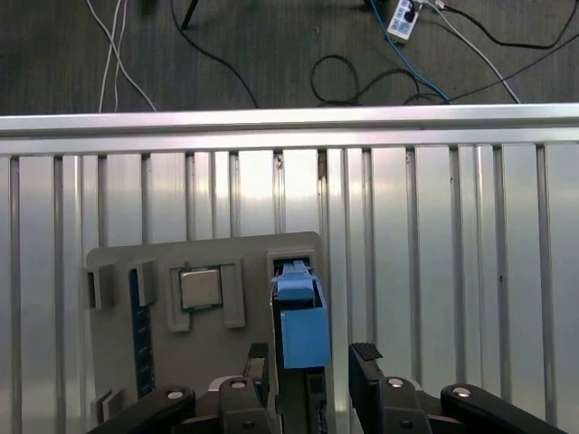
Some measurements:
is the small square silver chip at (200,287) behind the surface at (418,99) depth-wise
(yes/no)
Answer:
No
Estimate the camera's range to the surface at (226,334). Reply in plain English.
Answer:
Somewhere near 0.310 m.
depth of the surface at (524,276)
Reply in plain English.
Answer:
Depth: 0.322 m.
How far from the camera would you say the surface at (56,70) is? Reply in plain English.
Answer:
About 1.176 m from the camera.
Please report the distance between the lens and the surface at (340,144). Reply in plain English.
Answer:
Somewhere near 0.324 m.
